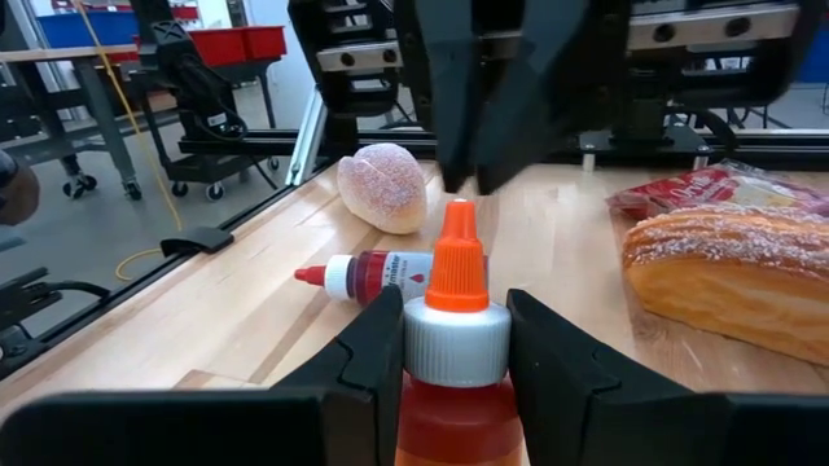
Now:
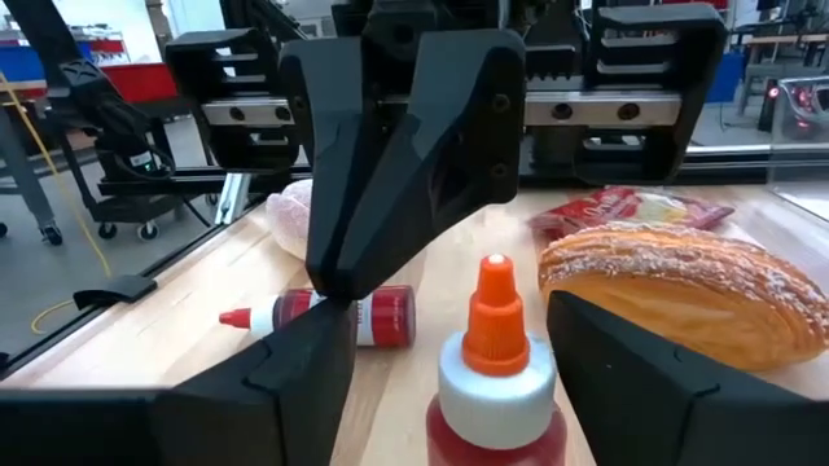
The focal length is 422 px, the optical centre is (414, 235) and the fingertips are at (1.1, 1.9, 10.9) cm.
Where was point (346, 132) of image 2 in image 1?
[460, 58]
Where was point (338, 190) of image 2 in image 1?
[458, 106]
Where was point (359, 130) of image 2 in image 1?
[471, 56]
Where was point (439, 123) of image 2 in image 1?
[553, 43]
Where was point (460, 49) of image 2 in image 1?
out of view
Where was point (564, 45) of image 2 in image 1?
out of view
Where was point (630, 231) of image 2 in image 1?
[737, 213]
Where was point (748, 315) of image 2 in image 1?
out of view
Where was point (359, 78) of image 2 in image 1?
[468, 11]
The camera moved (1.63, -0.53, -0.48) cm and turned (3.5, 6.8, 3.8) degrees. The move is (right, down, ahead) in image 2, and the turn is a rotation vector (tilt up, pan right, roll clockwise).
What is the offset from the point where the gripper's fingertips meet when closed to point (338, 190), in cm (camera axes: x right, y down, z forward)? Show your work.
Same point in image 1: (458, 106)
Lens distortion: small
Corrected for the turn = (458, 106) rotated by (-3.5, -6.8, -3.8) degrees = (400, 133)
Shift in x = 400 - 338 = 62 px
Pixels from centre = 400 - 414 = -14 px
Depth = (focal length * move right - pixels from centre * move ahead) / shift = (422 * 1.63 - (-14) * (-0.48)) / 62 = (687.86 - 6.72) / 62 = 681.14 / 62 = 11.0 cm
Right of the camera = (x - centre x) * depth / focal length = (338 - 414) * 11.0 / 422 = -2.0 cm
Down from the camera = (y - centre y) * depth / focal length = (190 - 235) * 11.0 / 422 = -1.2 cm
From the fingertips = (right, down, depth) - fingertips = (-2.0, -1.2, 11.0) - (1.1, 1.9, 10.9) = (-3.1, -3.1, 0.1) cm
If I closed now, would that point be between the fingertips? no
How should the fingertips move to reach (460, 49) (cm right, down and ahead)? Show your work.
Same point in image 1: out of view, so can't triangulate
Depth by eye: about 11.7 cm
Right of the camera = (x - centre x) * depth / focal length = (460 - 414) * 11.7 / 422 = 1.3 cm
Down from the camera = (y - centre y) * depth / focal length = (49 - 235) * 11.7 / 422 = -5.2 cm
From the fingertips = (right, down, depth) - fingertips = (1.3, -5.2, 11.7) - (1.1, 1.9, 10.9) = (0.2, -7.1, 0.8) cm
If I closed now, would that point be between the fingertips? no
